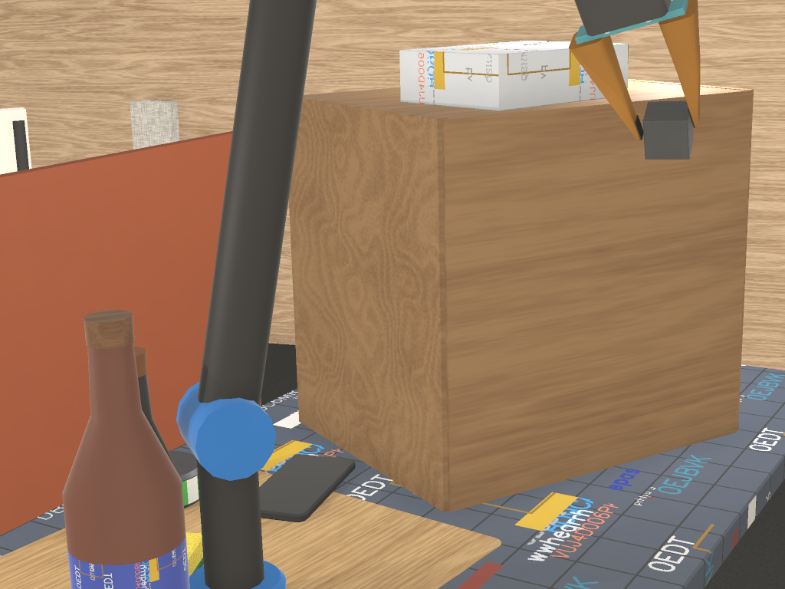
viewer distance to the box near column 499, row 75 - 3.8 feet.
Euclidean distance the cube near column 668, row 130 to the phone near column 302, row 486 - 1.7 feet.
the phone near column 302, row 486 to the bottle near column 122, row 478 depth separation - 1.6 feet.
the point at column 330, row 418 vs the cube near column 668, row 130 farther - The point at column 330, row 418.
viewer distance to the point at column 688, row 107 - 3.5 feet.
